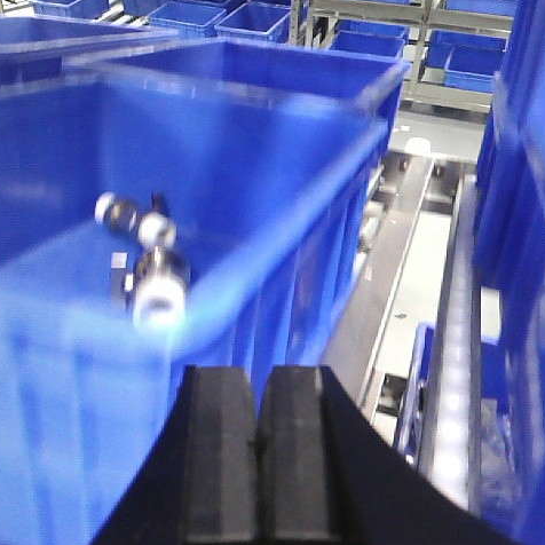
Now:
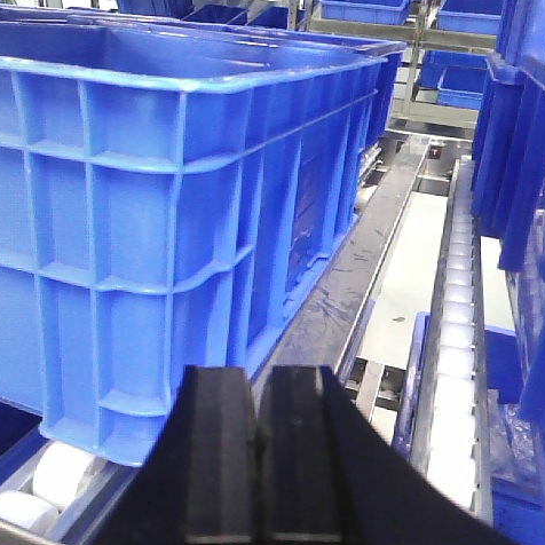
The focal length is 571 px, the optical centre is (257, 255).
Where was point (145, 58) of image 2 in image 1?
[141, 106]
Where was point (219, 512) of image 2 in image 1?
on the gripper
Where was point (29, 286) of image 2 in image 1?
[18, 482]
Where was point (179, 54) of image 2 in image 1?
[176, 107]
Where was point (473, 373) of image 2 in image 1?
[467, 484]
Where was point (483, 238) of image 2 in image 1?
[483, 295]
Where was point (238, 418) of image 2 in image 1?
on the gripper
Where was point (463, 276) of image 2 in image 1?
[461, 348]
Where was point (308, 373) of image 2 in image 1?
on the gripper
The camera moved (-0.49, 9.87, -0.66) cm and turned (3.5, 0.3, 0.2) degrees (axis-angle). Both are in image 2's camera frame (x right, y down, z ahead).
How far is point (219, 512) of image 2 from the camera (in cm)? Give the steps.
In image 1: it moves with the camera, so can't triangulate
Depth: about 7.2 cm
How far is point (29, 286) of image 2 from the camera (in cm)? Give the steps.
In image 1: (18, 482)
Lens distortion: small
With the camera's turn undone = (18, 482) rotated by (-3.5, -0.3, -0.2) degrees = (9, 525)
Disparity in y = 525 - 286 = 239 px
Pixels from centre = 525 - 255 = 270 px
Depth = (focal length * move down - pixels from centre * move ahead) / disparity = (571 * 9.87 - 270 * (-0.66)) / 239 = (5635.77 - (-178.2)) / 239 = 5813.97 / 239 = 24.3 cm
